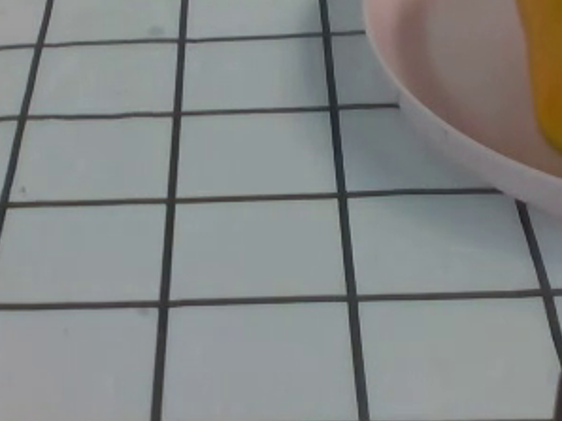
distance the surface at x=523, y=202 to the pink plate at x=440, y=87 (centimeters):
5.4
viewer distance to the pink plate at x=440, y=87 (centimeters):
36.0
foreground pick, the surface at x=197, y=399 vs the surface at x=44, y=78:
surface at x=197, y=399
depth reading for the surface at x=183, y=27 (centimeters):
39.5
camera range to the surface at x=423, y=319 (centimeters):
29.2
depth at the surface at x=449, y=255 (centimeters):
30.8
